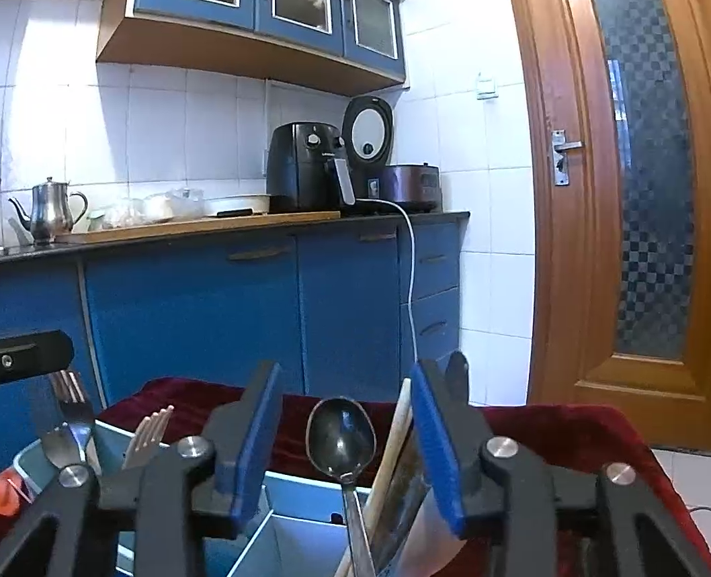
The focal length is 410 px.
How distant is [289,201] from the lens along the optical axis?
118.5 cm

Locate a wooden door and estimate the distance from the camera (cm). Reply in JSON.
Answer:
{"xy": [638, 162], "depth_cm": 100.9}

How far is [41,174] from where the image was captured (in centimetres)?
85.3

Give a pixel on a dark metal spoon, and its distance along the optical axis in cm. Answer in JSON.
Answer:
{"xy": [343, 445], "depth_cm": 17.1}

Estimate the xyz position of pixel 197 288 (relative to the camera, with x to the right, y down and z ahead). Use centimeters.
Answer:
(-29.7, 0.2, 73.6)

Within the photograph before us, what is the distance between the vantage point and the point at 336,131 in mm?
1227

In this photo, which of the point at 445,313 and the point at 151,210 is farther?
the point at 445,313

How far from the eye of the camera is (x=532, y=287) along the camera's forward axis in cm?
134.6

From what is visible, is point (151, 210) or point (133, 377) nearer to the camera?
point (133, 377)

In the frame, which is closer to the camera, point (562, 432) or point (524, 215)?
point (562, 432)

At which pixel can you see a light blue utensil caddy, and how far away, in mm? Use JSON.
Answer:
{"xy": [275, 544], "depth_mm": 161}

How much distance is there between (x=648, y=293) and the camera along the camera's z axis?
1.060m

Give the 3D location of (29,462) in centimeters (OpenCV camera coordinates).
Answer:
(-16.6, 9.3, 14.9)

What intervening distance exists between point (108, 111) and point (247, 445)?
1.264 metres

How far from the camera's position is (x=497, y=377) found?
4.888ft

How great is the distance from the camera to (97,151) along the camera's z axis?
973 mm

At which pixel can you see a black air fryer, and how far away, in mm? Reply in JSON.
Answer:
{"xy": [306, 165], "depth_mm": 1163}

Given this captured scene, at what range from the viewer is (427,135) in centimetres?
151.0

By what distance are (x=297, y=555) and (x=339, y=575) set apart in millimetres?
27

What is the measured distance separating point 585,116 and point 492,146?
1.200 feet

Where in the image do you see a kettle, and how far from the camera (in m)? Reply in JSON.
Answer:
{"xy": [47, 209], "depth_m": 0.810}

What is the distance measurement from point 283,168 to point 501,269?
32.62 inches
